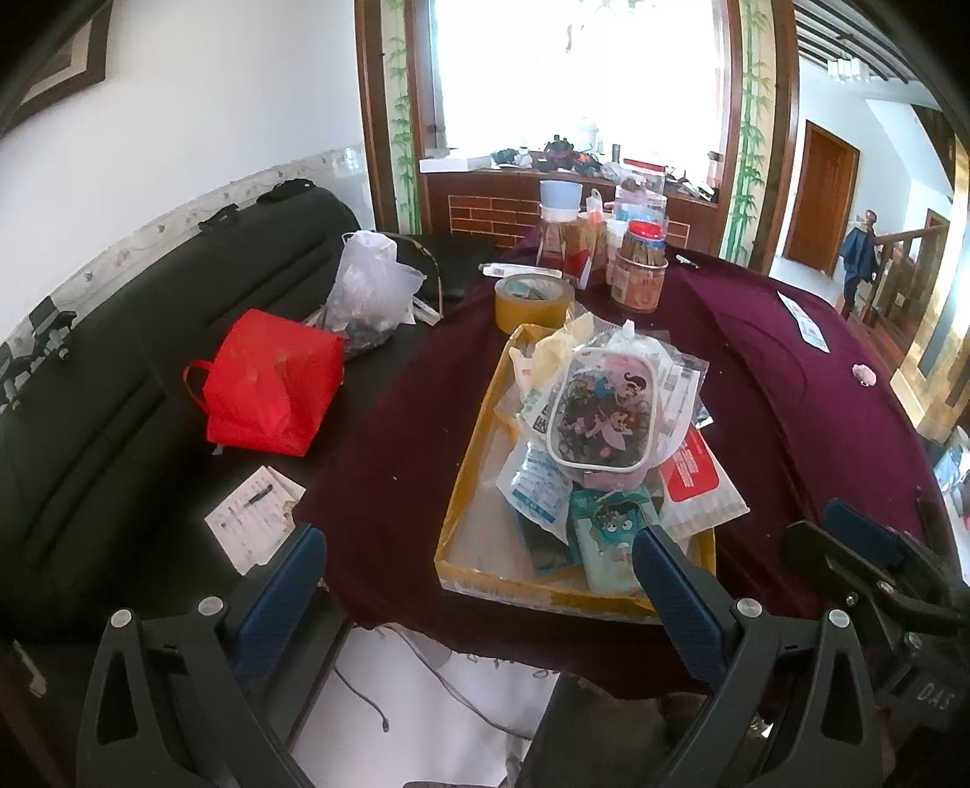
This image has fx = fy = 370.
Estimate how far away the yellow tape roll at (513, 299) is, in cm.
48.2
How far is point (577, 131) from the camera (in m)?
1.154
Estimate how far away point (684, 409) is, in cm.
25.3
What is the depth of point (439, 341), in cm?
46.0
